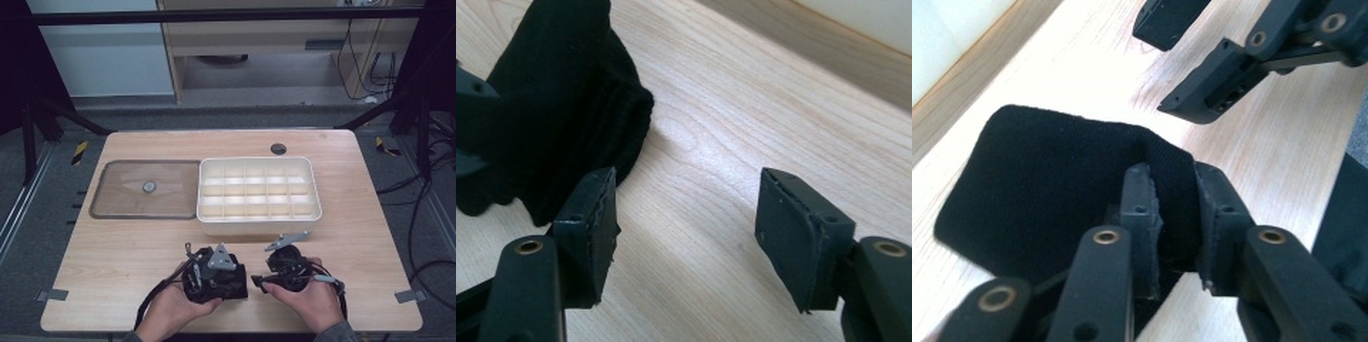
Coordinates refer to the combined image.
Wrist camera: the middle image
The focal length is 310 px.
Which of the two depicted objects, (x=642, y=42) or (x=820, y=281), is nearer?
(x=820, y=281)

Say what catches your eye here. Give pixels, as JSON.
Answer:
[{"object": "cloth", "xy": [566, 91]}]

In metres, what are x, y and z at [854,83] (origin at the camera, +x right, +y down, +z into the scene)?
(0.076, -0.039, 0.145)

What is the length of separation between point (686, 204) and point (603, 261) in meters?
0.07

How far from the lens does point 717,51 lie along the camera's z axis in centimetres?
15.8

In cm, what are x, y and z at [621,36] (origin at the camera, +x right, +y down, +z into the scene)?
(-3.5, -7.5, 16.9)

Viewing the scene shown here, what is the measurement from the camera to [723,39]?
6.30 inches

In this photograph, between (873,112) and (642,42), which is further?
(642,42)

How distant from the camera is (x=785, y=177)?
9.2 cm

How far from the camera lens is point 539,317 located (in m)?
0.05

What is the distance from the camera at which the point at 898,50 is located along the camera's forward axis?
0.14m

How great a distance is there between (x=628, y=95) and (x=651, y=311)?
9.0cm

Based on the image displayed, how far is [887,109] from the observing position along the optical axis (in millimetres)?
139

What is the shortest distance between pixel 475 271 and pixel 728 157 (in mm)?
132

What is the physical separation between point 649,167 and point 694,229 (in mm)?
36

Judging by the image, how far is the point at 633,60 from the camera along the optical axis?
0.16 m

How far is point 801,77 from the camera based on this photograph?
148mm

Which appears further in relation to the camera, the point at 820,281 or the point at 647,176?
the point at 647,176
